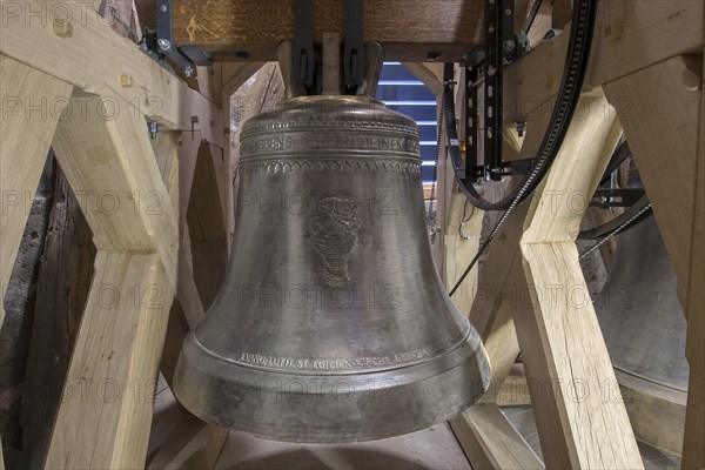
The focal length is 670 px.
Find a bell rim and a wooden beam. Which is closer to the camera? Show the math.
Bell rim: at (316, 429), depth ~ 176.9 cm
Wooden beam: at (118, 287), depth ~ 229.3 cm
Compare the depths: 176.9 < 229.3
Answer: bell rim
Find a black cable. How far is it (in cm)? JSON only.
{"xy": [476, 257], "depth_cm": 261.6}
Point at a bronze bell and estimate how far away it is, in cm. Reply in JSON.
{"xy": [331, 288], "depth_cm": 191.8}
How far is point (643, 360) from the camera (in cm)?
299.3
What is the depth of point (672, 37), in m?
1.62
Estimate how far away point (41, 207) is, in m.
3.17
